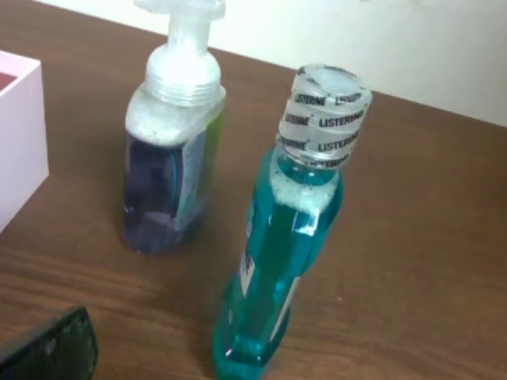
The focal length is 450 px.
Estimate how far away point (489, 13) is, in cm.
57.4
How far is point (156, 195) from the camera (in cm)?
27.6
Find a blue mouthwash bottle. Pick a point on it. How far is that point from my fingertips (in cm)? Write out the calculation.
Where the fingertips would meet: at (309, 331), depth ~ 9.5 cm
Blue mouthwash bottle: at (297, 192), depth ~ 18.5 cm
Forward = object depth - fingertip depth = 18.5 - 9.5 = 9.0 cm
Right of the fingertips ~ -0.5 cm
Down from the fingertips ~ -2.4 cm
Total distance = sqrt(forward**2 + right**2 + down**2) = sqrt(9.0**2 + (-0.5)**2 + (-2.4)**2) = 9.3 cm
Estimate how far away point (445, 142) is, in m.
0.57
